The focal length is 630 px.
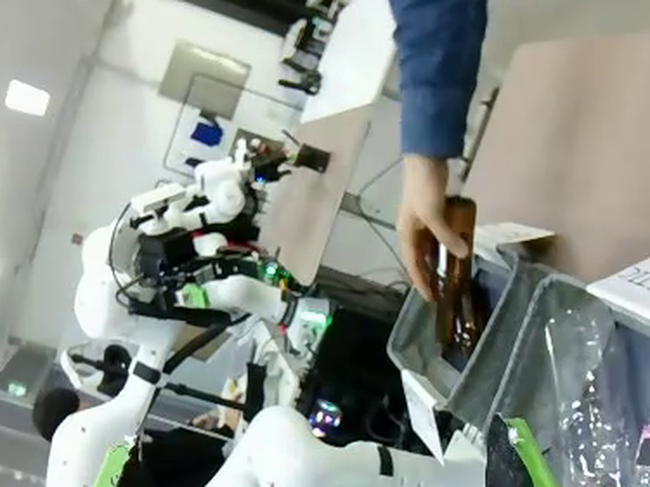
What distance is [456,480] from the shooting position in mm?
861

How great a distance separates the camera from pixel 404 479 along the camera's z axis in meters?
0.855

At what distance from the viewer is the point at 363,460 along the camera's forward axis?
850mm

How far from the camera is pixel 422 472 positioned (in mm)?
869

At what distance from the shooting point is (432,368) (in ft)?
2.960

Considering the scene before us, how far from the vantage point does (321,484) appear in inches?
31.64
